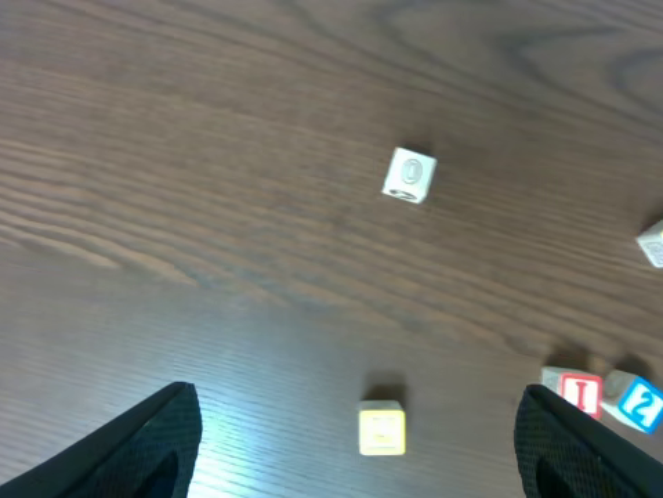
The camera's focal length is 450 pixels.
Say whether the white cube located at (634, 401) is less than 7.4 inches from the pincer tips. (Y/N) N
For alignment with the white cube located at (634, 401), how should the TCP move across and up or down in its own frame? right 7.9 inches, down 6.4 inches
